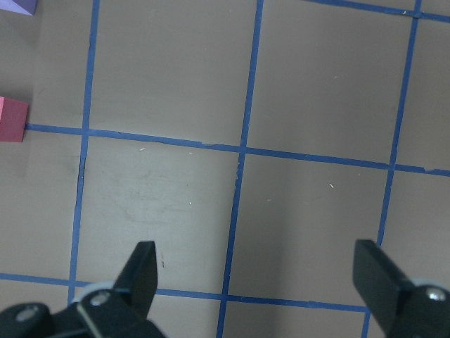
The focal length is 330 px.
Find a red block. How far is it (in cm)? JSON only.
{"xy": [13, 120], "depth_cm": 46.4}
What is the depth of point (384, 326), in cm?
11.3
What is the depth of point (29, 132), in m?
0.493
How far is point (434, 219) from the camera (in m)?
0.533
